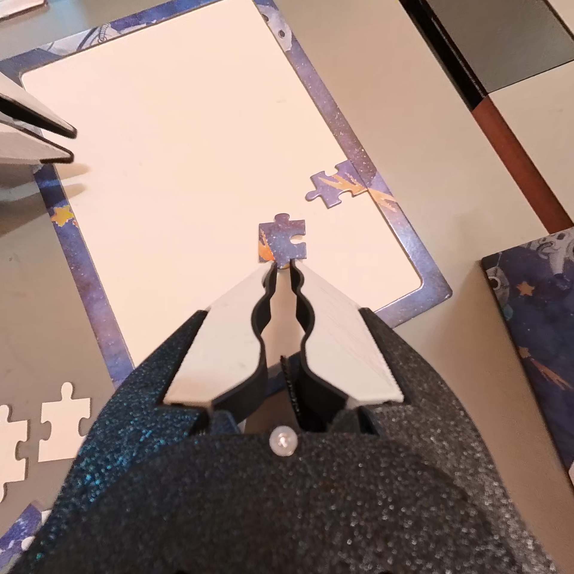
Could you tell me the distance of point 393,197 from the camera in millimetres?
170

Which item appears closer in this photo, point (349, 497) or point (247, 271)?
point (349, 497)

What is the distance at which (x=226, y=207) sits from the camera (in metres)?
0.17

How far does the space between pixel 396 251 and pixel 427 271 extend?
24mm

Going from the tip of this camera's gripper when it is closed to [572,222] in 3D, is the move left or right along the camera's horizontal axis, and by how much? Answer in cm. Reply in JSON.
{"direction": "right", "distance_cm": 20.4}

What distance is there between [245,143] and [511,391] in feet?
0.79

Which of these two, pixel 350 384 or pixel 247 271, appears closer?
pixel 350 384

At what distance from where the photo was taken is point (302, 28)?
7.58 inches

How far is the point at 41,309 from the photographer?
15.1 centimetres

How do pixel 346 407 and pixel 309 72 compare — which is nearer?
pixel 346 407

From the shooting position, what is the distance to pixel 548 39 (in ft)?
0.64

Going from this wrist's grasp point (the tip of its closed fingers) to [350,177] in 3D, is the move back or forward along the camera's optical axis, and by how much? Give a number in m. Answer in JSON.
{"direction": "forward", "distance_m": 0.020}

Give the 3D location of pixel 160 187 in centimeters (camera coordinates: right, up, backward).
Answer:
(-8.8, 6.9, -16.8)

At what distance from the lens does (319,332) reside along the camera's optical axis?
0.08 meters

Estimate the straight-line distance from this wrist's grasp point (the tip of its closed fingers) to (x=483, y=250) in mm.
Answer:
136

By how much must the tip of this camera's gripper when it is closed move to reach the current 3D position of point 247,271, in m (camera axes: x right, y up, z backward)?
(-0.025, -0.005, -0.007)

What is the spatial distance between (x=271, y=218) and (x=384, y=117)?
117 mm

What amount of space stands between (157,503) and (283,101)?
226 millimetres

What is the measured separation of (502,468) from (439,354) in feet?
0.24

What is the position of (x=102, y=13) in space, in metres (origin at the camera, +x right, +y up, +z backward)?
(-0.146, 0.215, -0.190)

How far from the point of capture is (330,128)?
0.18 meters

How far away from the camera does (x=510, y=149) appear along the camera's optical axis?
0.595ft

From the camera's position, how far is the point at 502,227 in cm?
16.8

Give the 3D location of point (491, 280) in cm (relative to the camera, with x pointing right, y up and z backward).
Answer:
(13.4, 0.4, -15.8)

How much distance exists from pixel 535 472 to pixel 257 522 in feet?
0.64

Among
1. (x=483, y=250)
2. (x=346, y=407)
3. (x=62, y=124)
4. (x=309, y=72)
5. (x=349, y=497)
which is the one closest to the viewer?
(x=349, y=497)

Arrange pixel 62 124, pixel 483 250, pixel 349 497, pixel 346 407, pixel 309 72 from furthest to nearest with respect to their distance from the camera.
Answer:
1. pixel 309 72
2. pixel 483 250
3. pixel 62 124
4. pixel 346 407
5. pixel 349 497
